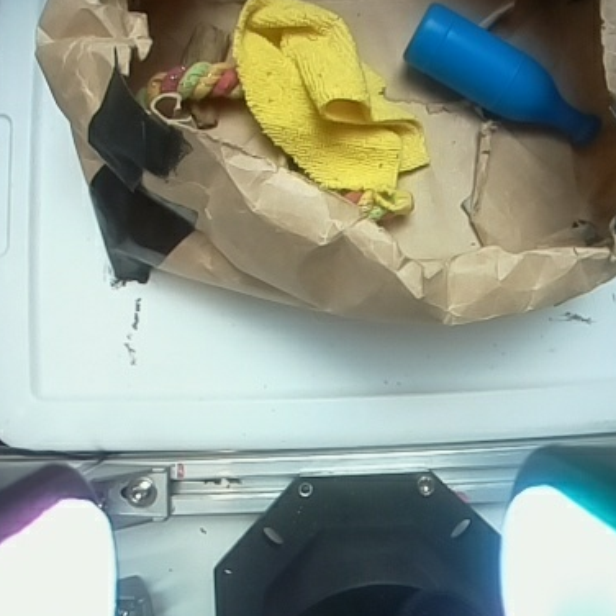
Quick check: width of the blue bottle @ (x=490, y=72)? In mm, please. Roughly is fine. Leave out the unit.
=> 31
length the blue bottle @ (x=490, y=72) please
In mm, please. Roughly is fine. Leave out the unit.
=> 106
